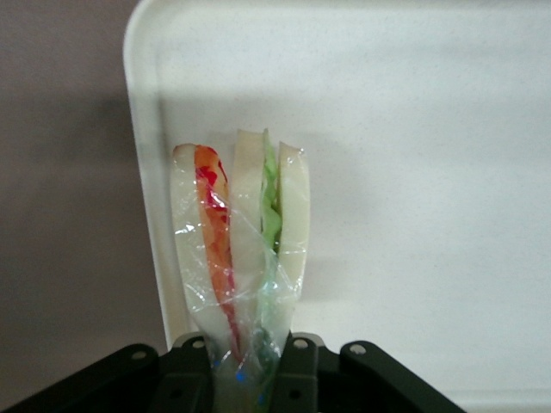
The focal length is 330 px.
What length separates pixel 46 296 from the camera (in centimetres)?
20.3

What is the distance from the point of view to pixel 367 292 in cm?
20.6

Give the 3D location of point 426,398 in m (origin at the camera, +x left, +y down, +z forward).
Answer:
(-0.040, 0.051, 0.090)

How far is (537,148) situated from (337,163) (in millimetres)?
107

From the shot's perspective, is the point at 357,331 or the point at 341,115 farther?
the point at 357,331

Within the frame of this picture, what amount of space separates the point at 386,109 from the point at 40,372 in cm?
27.4

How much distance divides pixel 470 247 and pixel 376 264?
2.21 inches

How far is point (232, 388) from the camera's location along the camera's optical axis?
0.111 meters

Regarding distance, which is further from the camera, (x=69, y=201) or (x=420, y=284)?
(x=420, y=284)

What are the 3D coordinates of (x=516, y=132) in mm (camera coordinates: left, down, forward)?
(-124, -41, 173)

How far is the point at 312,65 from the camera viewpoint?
0.158 m

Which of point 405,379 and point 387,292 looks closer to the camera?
point 405,379

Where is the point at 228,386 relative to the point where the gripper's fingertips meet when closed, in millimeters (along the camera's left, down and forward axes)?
(4, 7, -52)

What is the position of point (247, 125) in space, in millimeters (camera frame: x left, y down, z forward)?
(15, -42, 165)

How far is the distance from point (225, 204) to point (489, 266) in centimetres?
17.0

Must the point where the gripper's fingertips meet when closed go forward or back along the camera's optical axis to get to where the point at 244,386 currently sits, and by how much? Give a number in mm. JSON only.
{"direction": "back", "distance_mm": 53}

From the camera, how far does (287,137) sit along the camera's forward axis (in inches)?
6.64

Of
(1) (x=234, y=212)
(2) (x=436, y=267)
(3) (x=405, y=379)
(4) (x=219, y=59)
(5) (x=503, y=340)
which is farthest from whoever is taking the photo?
(5) (x=503, y=340)

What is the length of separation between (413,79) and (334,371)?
137mm

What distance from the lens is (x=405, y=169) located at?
0.585ft

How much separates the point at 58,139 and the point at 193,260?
10.8 cm

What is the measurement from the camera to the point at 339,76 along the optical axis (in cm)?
16.0

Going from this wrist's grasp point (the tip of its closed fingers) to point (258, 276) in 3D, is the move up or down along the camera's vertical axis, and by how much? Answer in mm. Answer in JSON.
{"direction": "up", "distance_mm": 29}

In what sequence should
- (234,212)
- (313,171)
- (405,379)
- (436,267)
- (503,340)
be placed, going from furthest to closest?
(503,340), (436,267), (313,171), (234,212), (405,379)

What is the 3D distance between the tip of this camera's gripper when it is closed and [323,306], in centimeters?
6.0

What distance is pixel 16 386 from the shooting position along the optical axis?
22.8cm

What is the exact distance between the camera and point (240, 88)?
0.159 metres
